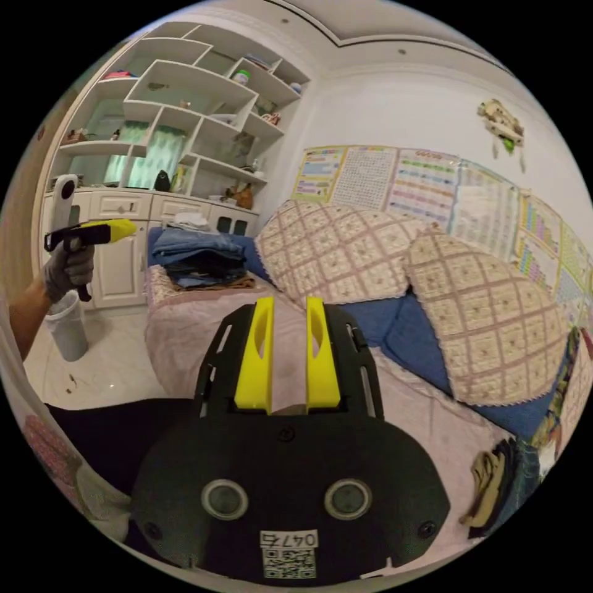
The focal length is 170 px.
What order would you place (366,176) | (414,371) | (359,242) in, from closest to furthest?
1. (414,371)
2. (359,242)
3. (366,176)

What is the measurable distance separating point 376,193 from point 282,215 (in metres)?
0.92

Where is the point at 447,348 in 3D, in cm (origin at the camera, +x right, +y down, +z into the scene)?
(72.6, 22.6, 62.6)

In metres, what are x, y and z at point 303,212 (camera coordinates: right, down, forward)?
(0.062, -0.730, 1.330)

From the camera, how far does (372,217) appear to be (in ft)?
3.37

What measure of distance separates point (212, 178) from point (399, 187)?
221.3 centimetres

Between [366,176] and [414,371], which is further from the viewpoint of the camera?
[366,176]

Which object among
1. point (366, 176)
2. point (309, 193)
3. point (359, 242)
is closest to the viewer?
point (359, 242)

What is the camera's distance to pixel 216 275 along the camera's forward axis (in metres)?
0.97

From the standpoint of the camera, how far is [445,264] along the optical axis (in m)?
0.74

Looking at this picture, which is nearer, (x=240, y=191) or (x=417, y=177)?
(x=417, y=177)

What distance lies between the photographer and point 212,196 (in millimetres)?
1728

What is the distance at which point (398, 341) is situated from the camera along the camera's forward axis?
836mm

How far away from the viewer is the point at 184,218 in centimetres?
118.2

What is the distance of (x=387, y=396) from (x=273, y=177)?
101.56 inches

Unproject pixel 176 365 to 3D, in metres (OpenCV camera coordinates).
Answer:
(-0.391, 0.210, 0.466)

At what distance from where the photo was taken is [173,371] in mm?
454

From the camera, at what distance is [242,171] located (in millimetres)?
1718

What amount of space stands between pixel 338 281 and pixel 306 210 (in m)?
0.73

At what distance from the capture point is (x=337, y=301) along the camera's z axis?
0.97 metres

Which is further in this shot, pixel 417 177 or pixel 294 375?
pixel 417 177

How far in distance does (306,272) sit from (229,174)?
1862 millimetres

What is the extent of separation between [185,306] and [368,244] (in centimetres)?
106.8
